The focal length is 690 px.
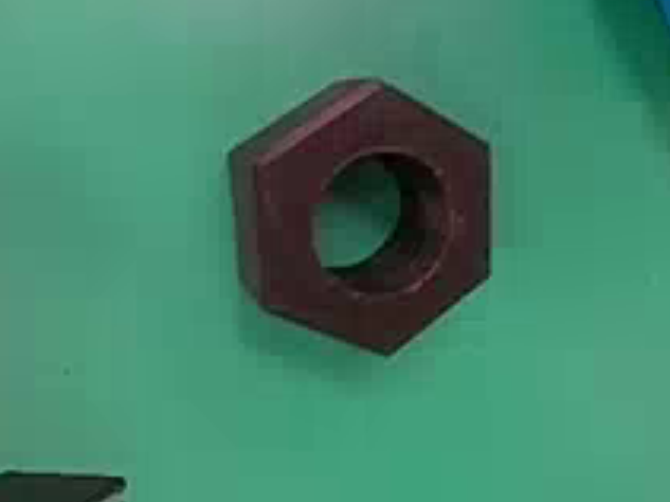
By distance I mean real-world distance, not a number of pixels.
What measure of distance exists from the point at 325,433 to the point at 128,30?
0.17m

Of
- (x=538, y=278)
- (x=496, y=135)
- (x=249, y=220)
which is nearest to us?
(x=249, y=220)

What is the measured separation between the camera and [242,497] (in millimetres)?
294

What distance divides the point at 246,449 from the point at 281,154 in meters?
0.13

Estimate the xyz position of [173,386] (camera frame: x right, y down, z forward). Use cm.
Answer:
(-6.0, 5.1, 27.7)

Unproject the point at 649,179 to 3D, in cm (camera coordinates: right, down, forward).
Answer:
(15.9, -3.6, 32.6)

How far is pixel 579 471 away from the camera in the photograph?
1.137 feet

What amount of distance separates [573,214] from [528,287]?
4.2cm

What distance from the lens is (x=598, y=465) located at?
0.35 m

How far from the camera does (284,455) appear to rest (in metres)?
0.30

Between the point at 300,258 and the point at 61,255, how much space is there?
0.282 ft

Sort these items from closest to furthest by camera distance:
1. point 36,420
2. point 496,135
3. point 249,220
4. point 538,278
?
point 249,220, point 36,420, point 496,135, point 538,278

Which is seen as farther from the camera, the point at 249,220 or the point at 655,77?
the point at 655,77

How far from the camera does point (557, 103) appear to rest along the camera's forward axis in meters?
0.30

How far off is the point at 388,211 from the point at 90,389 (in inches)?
5.12

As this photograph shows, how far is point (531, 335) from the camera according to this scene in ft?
1.06

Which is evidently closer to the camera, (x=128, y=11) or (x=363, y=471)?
(x=128, y=11)

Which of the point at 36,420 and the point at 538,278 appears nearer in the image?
the point at 36,420

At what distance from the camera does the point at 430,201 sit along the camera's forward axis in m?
0.26

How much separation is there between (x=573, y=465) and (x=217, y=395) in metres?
0.19

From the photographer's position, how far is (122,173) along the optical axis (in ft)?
0.84

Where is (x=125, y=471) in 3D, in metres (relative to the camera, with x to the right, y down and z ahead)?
(-0.077, 0.083, 0.278)

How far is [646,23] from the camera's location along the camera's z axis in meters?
0.31
